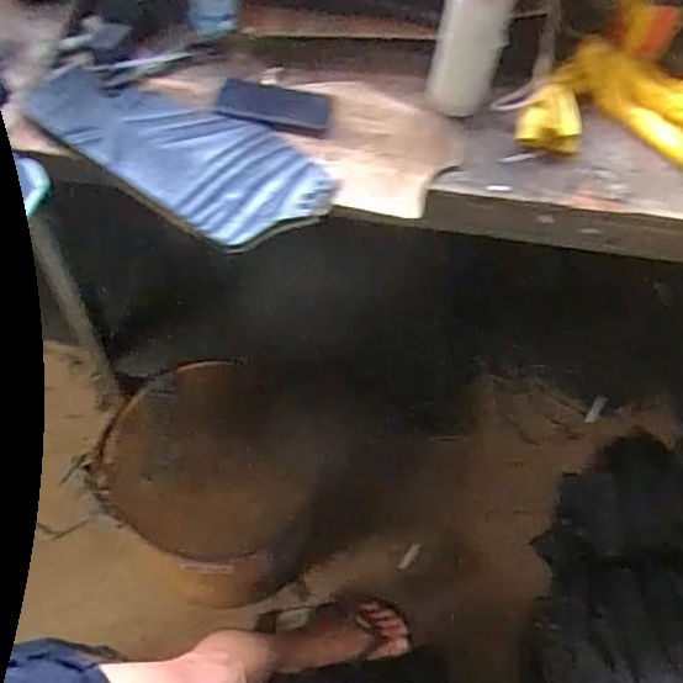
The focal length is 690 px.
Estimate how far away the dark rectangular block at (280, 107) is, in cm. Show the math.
Edge pixels: (216, 95), (331, 118)
Real span ≈ 16.3 cm
Apparent span = √((331 − 216)² + (118 − 95)²) = 117 px
Distance = focal length × real span / apparent span = 690 × 16.3 / 117 = 96.1 cm
